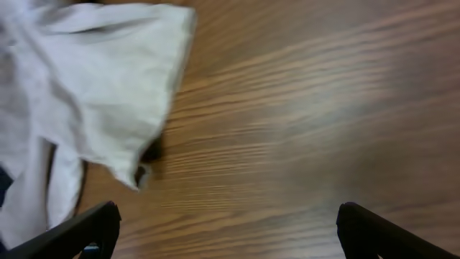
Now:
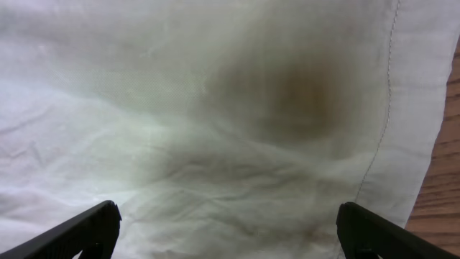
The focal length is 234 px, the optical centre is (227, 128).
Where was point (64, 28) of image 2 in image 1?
out of view
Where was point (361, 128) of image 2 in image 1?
out of view
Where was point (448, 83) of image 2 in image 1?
out of view
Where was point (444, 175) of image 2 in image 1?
out of view
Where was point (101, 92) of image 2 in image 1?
out of view
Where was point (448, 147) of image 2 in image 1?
out of view
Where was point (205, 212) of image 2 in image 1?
[271, 35]
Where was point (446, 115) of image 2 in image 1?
out of view
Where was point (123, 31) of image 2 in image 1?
out of view
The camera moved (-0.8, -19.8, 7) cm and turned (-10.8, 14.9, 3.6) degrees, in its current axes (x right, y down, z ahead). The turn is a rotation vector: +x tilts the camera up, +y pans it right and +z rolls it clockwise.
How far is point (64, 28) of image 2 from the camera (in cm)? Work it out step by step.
In image 1: out of view, so can't triangulate
Estimated depth ≈ 13.9 cm
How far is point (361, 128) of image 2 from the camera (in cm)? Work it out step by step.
In image 1: out of view, so can't triangulate
Estimated depth ≈ 12.5 cm
